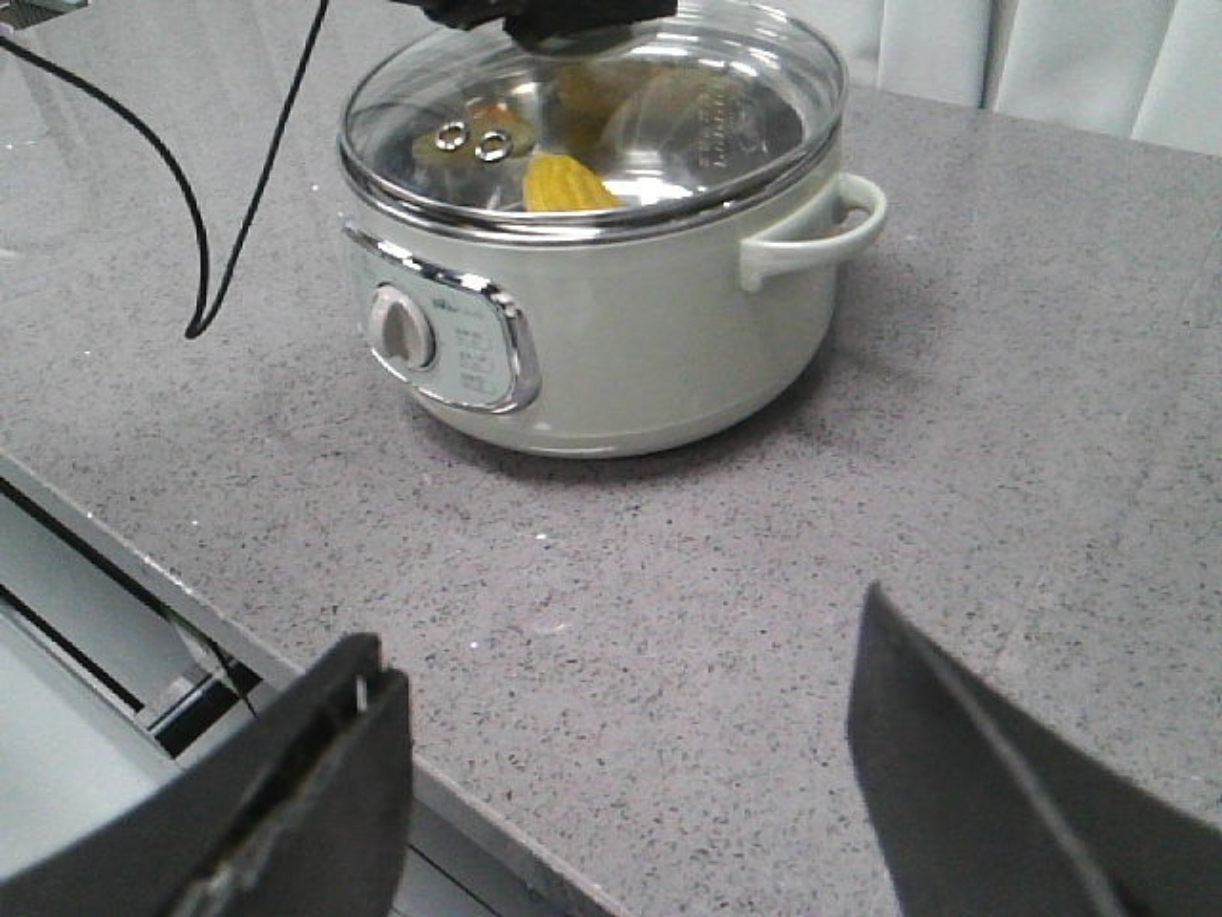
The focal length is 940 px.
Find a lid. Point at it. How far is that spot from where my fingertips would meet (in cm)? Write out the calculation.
Where the fingertips would meet: at (629, 694), depth ~ 11.7 cm
Lid: at (531, 144), depth ~ 53.0 cm
Forward = object depth - fingertip depth = 53.0 - 11.7 = 41.3 cm
Right of the fingertips ~ -4.4 cm
Down from the fingertips ~ -19.6 cm
Distance = sqrt(forward**2 + right**2 + down**2) = sqrt(41.3**2 + (-4.4)**2 + (-19.6)**2) = 45.9 cm
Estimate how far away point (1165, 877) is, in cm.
6.3
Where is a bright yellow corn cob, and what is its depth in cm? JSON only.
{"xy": [558, 182], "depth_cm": 49.4}
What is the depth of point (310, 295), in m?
0.601
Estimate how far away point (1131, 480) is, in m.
0.434
